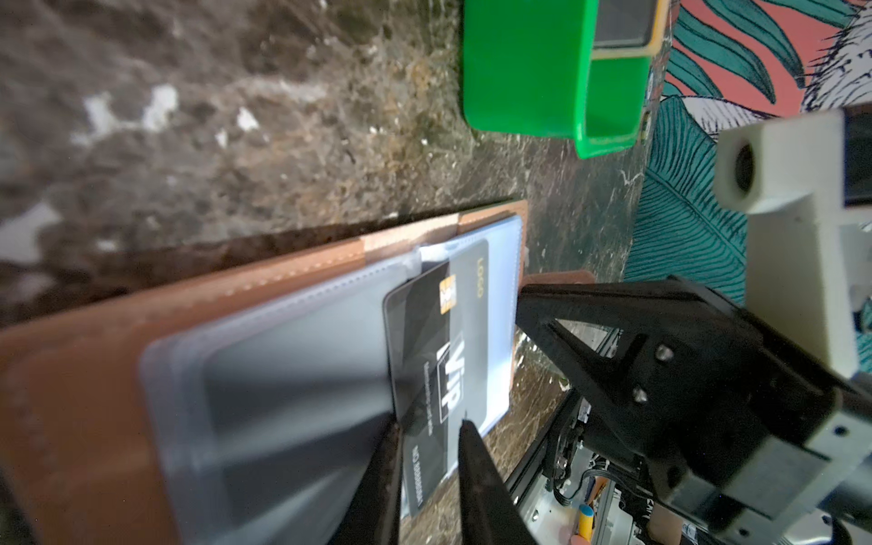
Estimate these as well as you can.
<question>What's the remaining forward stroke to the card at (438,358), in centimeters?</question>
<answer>1.8</answer>
